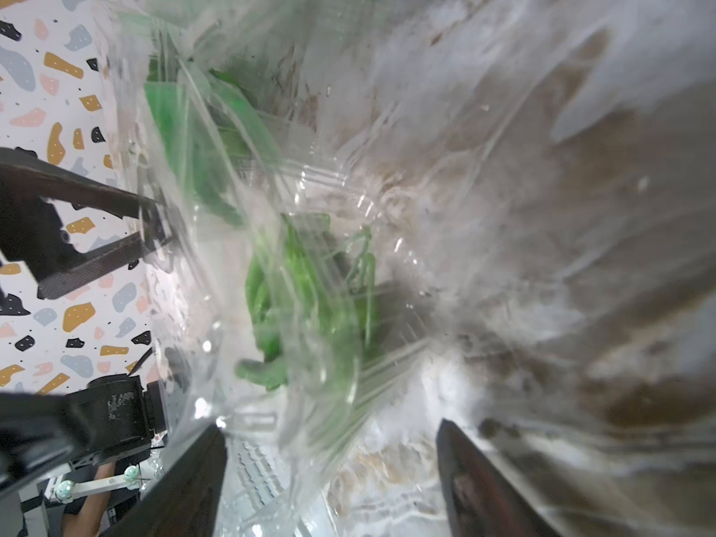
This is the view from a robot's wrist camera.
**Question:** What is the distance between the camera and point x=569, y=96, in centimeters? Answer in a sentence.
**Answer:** Seen from the camera, point x=569, y=96 lies at a depth of 7.5 cm.

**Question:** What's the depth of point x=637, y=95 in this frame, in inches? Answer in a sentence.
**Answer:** Point x=637, y=95 appears at a camera distance of 2.6 in.

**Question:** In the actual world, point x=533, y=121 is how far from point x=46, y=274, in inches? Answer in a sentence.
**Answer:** distance from point x=533, y=121 to point x=46, y=274 is roughly 7.8 in

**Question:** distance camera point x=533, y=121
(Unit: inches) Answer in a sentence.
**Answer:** Along the camera's viewing axis, point x=533, y=121 is 3.2 in out.

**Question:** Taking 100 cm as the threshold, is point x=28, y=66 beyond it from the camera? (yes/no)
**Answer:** No

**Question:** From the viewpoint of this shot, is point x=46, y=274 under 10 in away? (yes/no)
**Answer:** Yes

